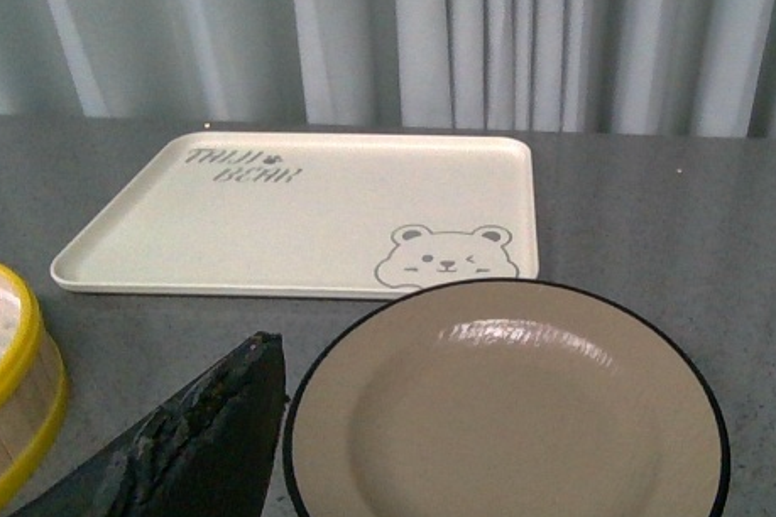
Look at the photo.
In the gripper's camera frame: up or down to point at the yellow-rimmed bamboo steamer basket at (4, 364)?
A. down
B. up
=> A.
How far does the yellow-rimmed bamboo steamer basket lie from the point of view of this shot?
A. 16.0 centimetres
B. 75.8 centimetres
C. 164.8 centimetres
D. 34.9 centimetres
=> D.
For alignment with the yellow-rimmed bamboo steamer basket, is a left correction of the hand required?
A. Yes
B. No
=> A.
If the hand keeps moving straight where it points, how far until the fingertips are level with the plate at (499, 440)?
A. 17.9 centimetres
B. 26.1 centimetres
=> A.
Which vertical adjustment, up or down in the camera picture, aims the jaws straight at the plate at (499, 440)?
A. up
B. down
=> B.
If I wanted my jaws lined up with the plate at (499, 440), how far would I slide sideways?
=> 0.2 centimetres left
